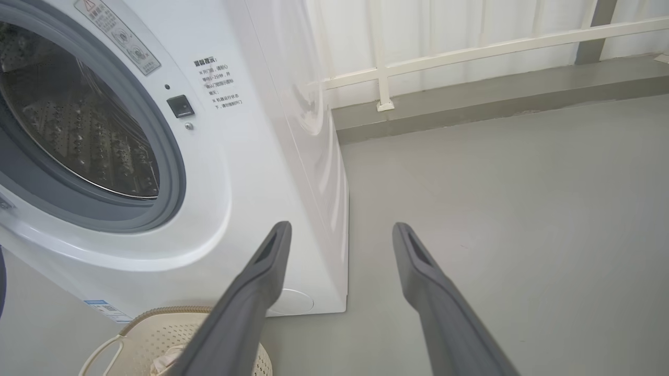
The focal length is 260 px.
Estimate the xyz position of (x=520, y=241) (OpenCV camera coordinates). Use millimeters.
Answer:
(436, 77, 588)

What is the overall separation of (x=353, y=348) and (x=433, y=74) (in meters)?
1.23

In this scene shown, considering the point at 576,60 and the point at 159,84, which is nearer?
the point at 159,84

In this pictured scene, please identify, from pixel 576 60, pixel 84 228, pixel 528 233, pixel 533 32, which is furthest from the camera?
pixel 576 60

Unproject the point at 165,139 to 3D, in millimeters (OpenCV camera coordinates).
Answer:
(-205, -84, 311)

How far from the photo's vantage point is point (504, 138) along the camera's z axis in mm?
915

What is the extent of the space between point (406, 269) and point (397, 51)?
124.9cm

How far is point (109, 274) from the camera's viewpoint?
486mm

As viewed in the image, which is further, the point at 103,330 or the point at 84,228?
the point at 103,330

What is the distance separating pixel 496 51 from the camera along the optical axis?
39.95 inches

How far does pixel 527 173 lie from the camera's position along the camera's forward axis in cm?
75.0

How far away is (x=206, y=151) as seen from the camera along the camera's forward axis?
12.56 inches

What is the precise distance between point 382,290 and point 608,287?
43.4 centimetres

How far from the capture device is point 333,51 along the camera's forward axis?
43.62 inches

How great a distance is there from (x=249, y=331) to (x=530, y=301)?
1.963ft

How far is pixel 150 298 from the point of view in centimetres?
53.8

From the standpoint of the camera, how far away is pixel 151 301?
0.54m

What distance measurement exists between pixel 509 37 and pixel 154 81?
129.0cm

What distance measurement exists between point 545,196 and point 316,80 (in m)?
0.66

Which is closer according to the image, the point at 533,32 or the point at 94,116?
the point at 94,116

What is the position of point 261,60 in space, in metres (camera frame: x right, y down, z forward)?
(-0.075, -0.154, 0.265)

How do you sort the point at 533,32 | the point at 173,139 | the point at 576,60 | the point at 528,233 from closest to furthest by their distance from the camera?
the point at 173,139 → the point at 528,233 → the point at 533,32 → the point at 576,60

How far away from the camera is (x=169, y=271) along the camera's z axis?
0.46 m
